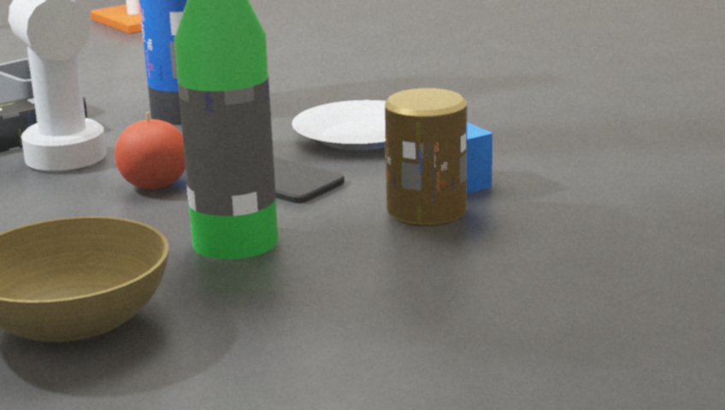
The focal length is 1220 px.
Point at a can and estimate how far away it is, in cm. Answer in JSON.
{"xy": [426, 156], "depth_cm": 107.0}
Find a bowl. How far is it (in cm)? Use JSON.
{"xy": [77, 272], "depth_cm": 99.3}
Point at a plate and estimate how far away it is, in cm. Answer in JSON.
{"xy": [344, 125], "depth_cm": 136.5}
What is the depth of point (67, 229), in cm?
99.7
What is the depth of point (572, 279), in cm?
98.9
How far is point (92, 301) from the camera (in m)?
0.864
